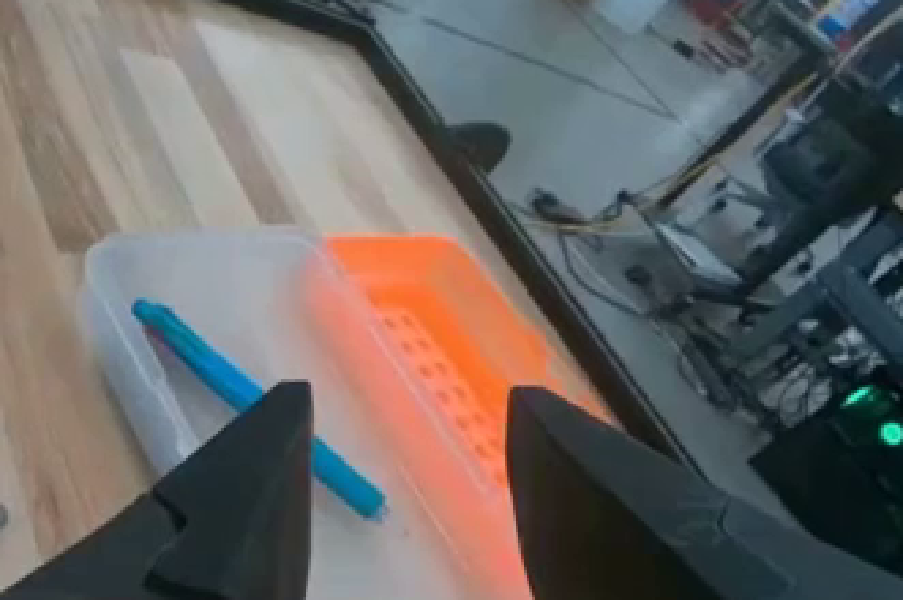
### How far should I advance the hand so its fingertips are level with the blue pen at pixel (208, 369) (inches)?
about 9.3 in

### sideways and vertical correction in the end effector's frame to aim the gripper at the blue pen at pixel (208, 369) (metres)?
left 0.061 m; down 0.115 m

